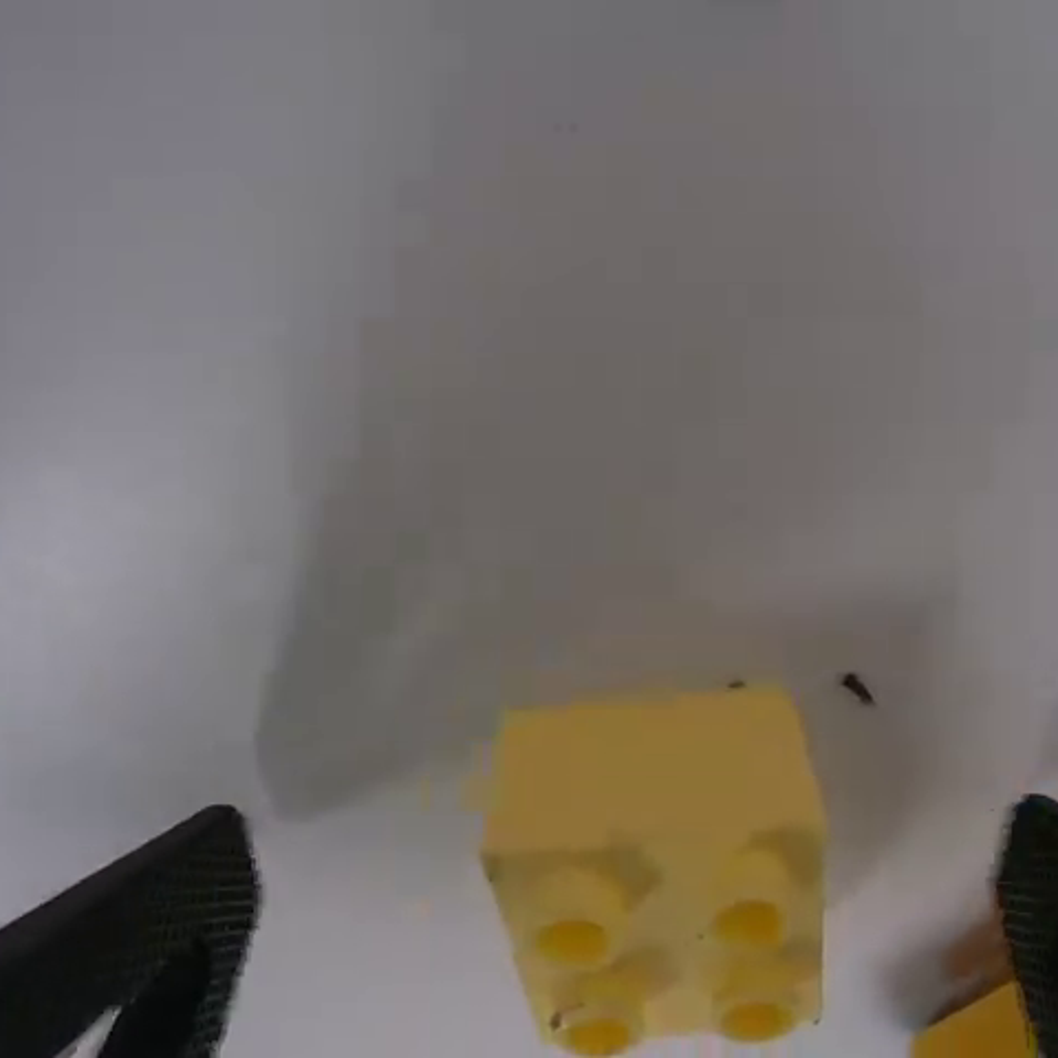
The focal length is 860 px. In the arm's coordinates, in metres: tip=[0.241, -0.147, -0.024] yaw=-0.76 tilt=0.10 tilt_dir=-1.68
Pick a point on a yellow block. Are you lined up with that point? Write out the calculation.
Yellow block: at (655, 805)
Going straight down, the gripper lands at: (629, 849)
Offset right in the image ≈ 0.001 m
Offset up in the image ≈ 0.019 m
Image right, in the arm's axes = (cos(yaw), sin(yaw)) = (cos(-0.76), sin(-0.76)) = (0.725, -0.689)
Image up, in the arm's axes = (-sin(yaw), cos(yaw)) = (0.689, 0.725)
Move = offset right · image right + offset up · image up = 0.001 · (0.725, -0.689) + 0.019 · (0.689, 0.725) = (0.014, 0.013) m
New position = tip + move = (0.241, -0.147) + (0.014, 0.013) = (0.255, -0.134) m
Distance to move = √(0.014² + 0.013²) = 0.019 m
Lined up (within 0.02 m)? 0.019 < 0.02, so yes
